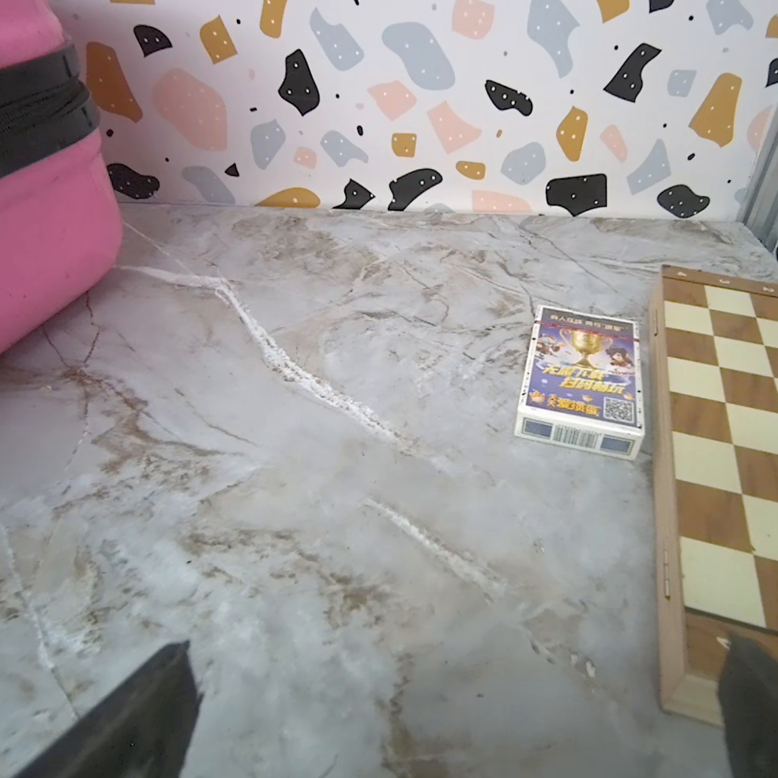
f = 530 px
Planning a pinch grasp: is the small printed card narrower than the 90 mm finger gap? Return a boolean.
True
